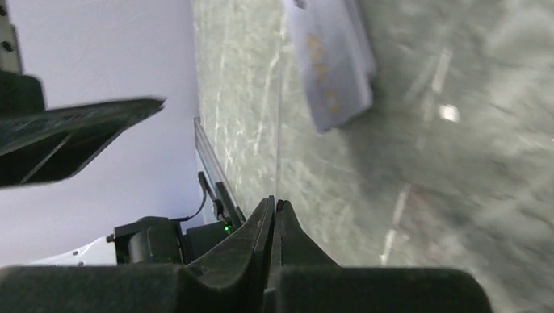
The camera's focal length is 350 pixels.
> Point x=43, y=119 is how far from point x=482, y=214? Report lengths in cm.
About 17.2 centimetres.
> Out of point x=482, y=214 and point x=43, y=119, which is closer in?
Point x=482, y=214, I think.
> Say which is nearer to the lens: point x=502, y=302 or point x=292, y=56.
Looks like point x=502, y=302.
> I'd like to know the distance between point x=148, y=139 and point x=5, y=42. Report lengths in cm.
Best guess: 49.2 centimetres.
> Let me check the distance from point x=152, y=195 to point x=502, y=302. Report lengths in cm.
Roughly 71.5 centimetres in a straight line.
> Distance of point x=148, y=139 from the lens? Report lengths in cm.
It's 67.7 centimetres away.
> Is point x=5, y=42 farther from the camera than point x=152, y=195, or is it the other way around?
Looks like point x=152, y=195.
